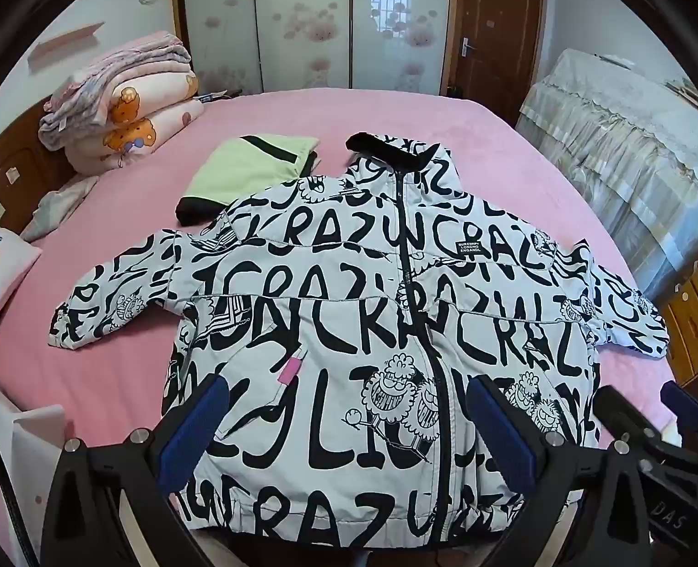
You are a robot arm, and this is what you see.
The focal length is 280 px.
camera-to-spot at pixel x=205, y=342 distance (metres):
0.322
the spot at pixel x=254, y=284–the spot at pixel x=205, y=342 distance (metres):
0.107
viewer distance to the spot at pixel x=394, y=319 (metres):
0.341
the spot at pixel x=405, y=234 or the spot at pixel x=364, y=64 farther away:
spot at pixel x=364, y=64
